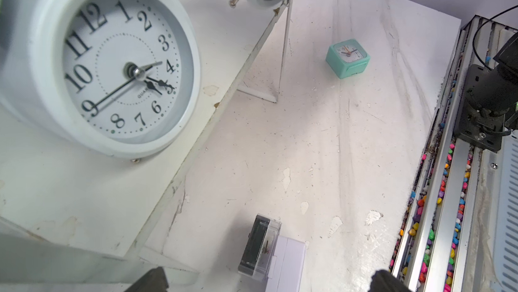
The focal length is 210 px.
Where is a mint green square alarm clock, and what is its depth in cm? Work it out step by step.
Position in the image: (348, 58)
Edge pixels: (342, 41), (353, 74)
Span in pixels = √((353 − 342)² + (74 − 41)²) = 35 px
Actual span ≈ 6.5 cm
Distance = focal length × actual span ÷ span in pixels = 210 × 6.5 ÷ 35 = 39.0 cm
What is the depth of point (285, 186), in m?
0.312
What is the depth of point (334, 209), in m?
0.301
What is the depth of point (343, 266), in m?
0.268
